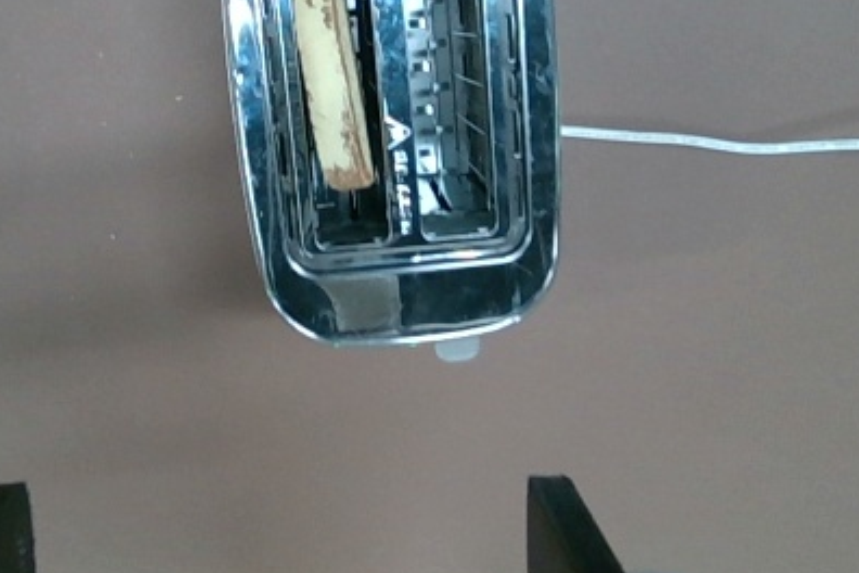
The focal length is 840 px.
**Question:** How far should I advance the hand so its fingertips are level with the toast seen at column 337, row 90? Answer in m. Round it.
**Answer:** 0.20 m

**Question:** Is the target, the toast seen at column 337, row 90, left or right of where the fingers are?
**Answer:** right

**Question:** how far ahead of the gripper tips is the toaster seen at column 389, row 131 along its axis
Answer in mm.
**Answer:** 244 mm

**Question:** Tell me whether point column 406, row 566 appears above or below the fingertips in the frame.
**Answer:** below

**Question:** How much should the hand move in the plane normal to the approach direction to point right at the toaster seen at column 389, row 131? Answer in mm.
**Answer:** right: 38 mm, up: 59 mm

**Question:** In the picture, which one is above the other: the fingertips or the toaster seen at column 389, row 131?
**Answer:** the toaster seen at column 389, row 131

